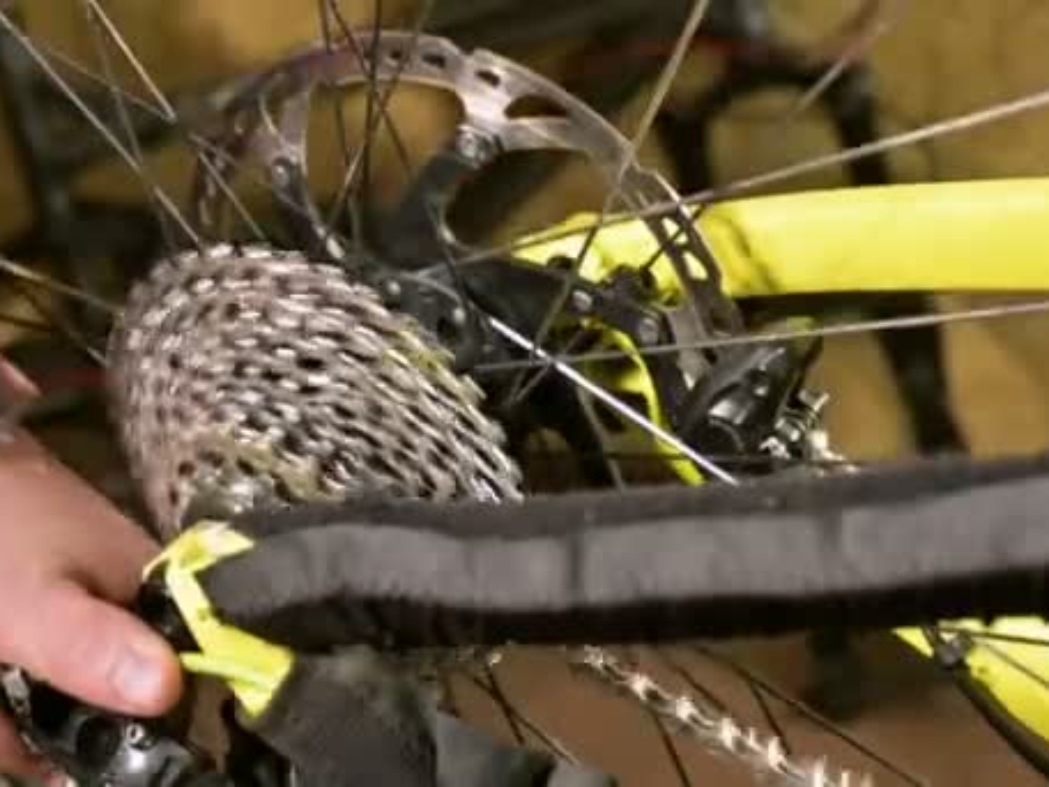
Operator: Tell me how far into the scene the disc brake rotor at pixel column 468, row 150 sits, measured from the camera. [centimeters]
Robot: Approximately 109.7cm.
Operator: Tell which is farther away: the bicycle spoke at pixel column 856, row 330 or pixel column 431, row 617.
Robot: The bicycle spoke at pixel column 856, row 330.
